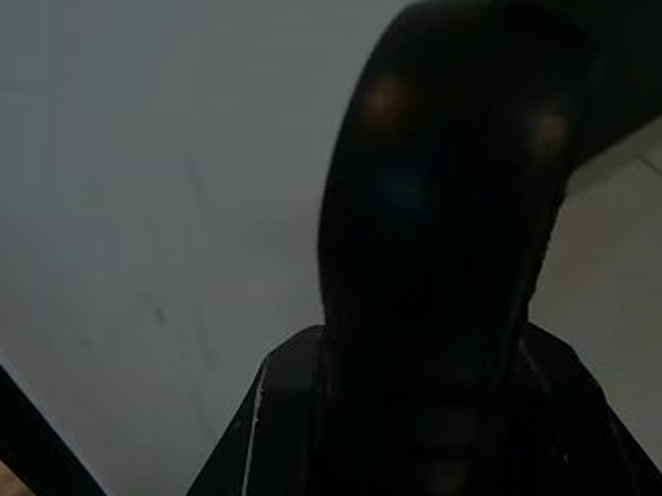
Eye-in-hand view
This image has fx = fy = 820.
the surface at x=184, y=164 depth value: 15.5 in
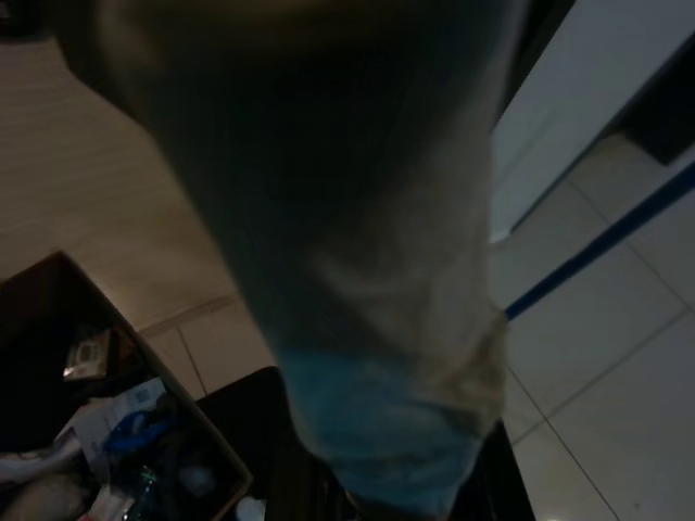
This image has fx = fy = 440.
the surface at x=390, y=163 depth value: 3.4 in
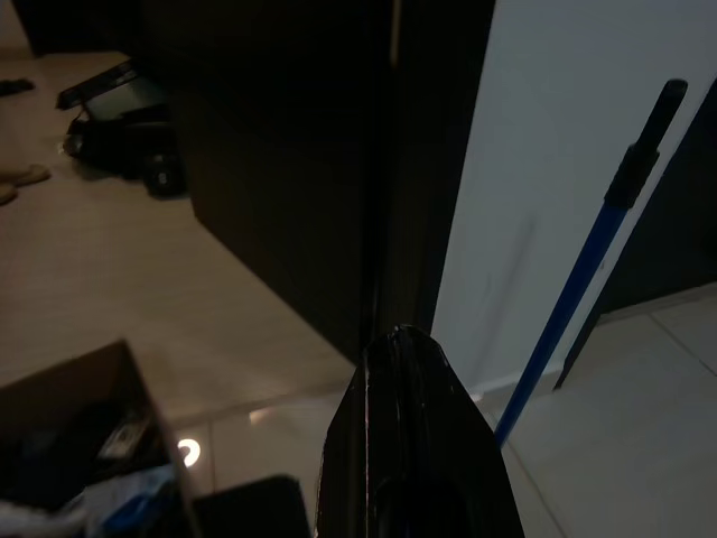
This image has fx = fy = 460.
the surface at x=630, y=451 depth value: 33.8 in
